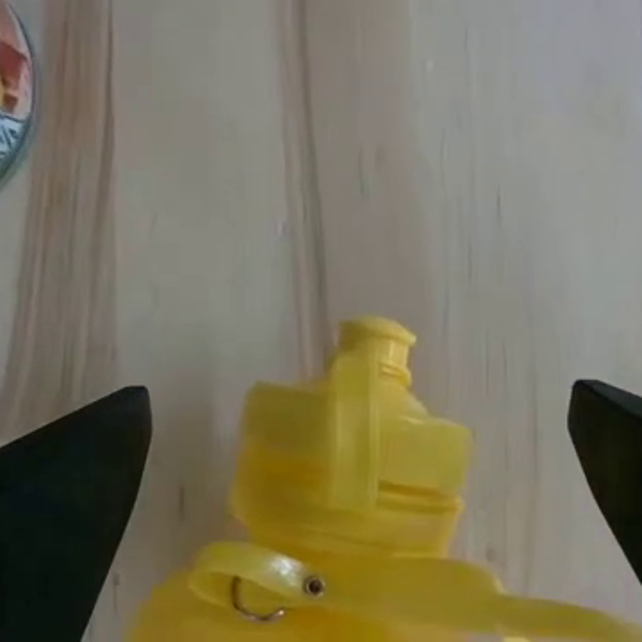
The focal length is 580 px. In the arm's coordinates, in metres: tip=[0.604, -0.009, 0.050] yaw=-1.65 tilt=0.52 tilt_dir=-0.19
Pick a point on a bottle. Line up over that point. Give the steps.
Bottle: at (361, 510)
Spot straight below the gripper: (348, 416)
Offset right in the image ≈ -0.003 m
Offset up in the image ≈ -0.016 m
Image right, in the arm's axes = (cos(yaw), sin(yaw)) = (cos(-1.65), sin(-1.65)) = (-0.079, -0.997)
Image up, in the arm's axes = (-sin(yaw), cos(yaw)) = (0.997, -0.079)
Move = offset right · image right + offset up · image up = -0.003 · (-0.079, -0.997) + (-0.016) · (0.997, -0.079) = (-0.016, 0.004) m
New position = tip + move = (0.604, -0.009) + (-0.016, 0.004) = (0.588, -0.005) m
Distance to move = √((-0.016)² + 0.004²) = 0.016 m
Lined up to begin with (within 0.02 m)? 0.016 < 0.02, so yes
